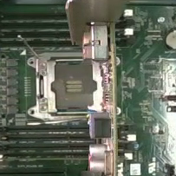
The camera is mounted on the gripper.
depth of the spot at column 29, row 160
No need to be exact. Tell me briefly. Answer: The spot at column 29, row 160 sits about 376 mm away.
How far is the CPU socket at column 63, row 88 from where the picture was taken? No need to be exact. Tell me briefly. Answer: Its depth is about 381 mm.
Tell me the distance from the camera to the spot at column 10, row 45. No need to be exact. Tell me briefly. Answer: Close to 383 mm.
Estimate the camera's range to the spot at column 58, row 172. No need to be exact. Tell me briefly. Answer: Looks like 375 mm.
How far away does the spot at column 121, row 165 sit from the point where this was shot? No need to be exact. Tell me briefly. Answer: Estimated at 382 mm.
